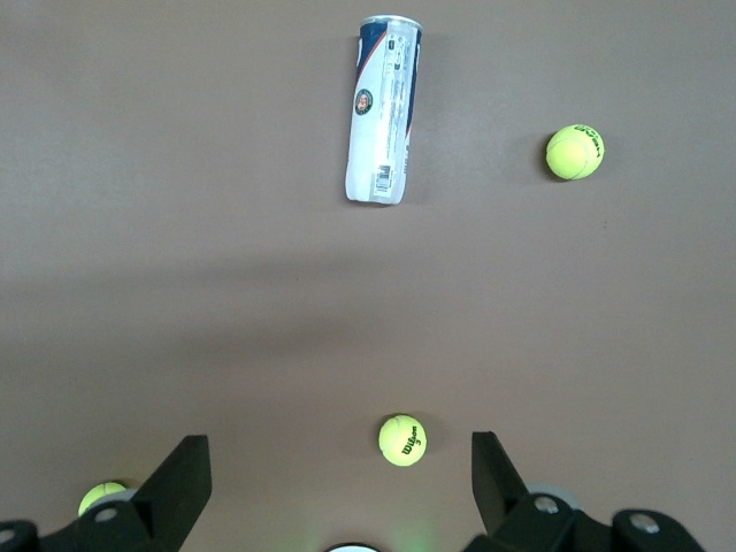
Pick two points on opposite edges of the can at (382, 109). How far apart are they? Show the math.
Actual span ≈ 7.0 cm
Endpoints: (353, 106), (411, 112)
Apparent span = sqrt((411 - 353)^2 + (112 - 106)^2) = 58 px
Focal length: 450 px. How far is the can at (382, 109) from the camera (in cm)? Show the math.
Depth = focal length * actual span / apparent span = 450 * 7.0 / 58 = 54.3 cm
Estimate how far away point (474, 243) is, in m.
0.614
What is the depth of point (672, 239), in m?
0.606
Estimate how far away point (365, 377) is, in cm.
65.3
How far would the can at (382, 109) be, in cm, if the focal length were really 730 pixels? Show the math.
Depth = focal length * actual span / apparent span = 730 * 7.0 / 58 = 88.1 cm
